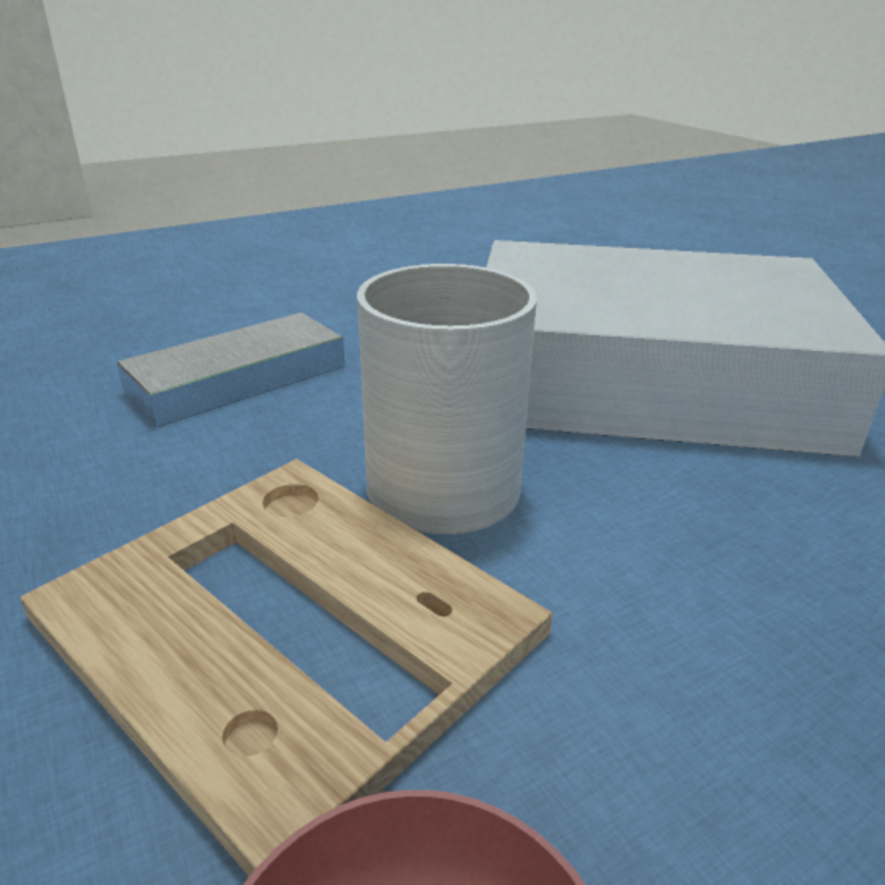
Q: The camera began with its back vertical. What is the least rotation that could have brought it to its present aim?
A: approximately 32 degrees
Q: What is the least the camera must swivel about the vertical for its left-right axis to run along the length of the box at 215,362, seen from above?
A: approximately 39 degrees
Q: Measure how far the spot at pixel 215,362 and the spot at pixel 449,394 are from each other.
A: approximately 19.2 centimeters
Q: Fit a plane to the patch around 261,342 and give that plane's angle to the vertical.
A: approximately 90 degrees
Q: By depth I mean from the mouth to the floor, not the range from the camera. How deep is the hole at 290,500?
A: approximately 0.6 centimeters
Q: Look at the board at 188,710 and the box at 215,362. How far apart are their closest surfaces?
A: approximately 8.9 centimeters
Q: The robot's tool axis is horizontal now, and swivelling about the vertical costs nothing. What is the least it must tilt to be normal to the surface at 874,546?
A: approximately 90 degrees
